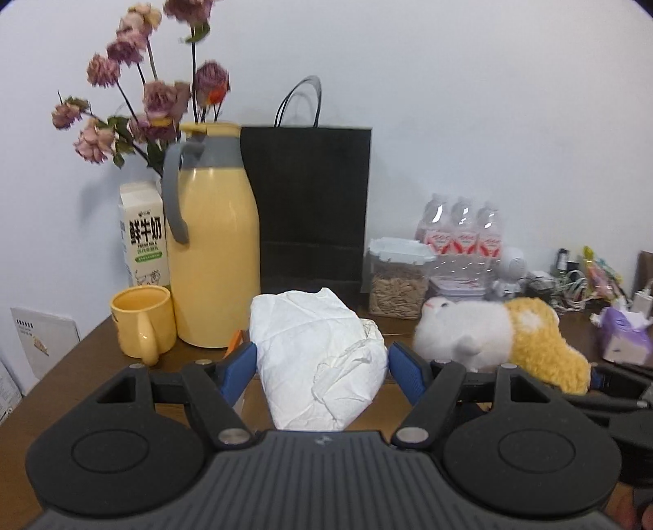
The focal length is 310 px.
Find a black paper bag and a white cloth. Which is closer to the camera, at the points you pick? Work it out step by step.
Black paper bag: pixel (309, 175), depth ≈ 47.9 cm
White cloth: pixel (323, 359), depth ≈ 13.5 cm
Compare the depths: 13.5 < 47.9
Closer: white cloth
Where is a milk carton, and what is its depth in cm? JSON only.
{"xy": [141, 205], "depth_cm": 42.4}
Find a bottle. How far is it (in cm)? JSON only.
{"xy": [488, 221], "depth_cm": 58.3}
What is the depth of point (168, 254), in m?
0.382
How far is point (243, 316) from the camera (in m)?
0.419
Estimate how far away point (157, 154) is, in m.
0.445
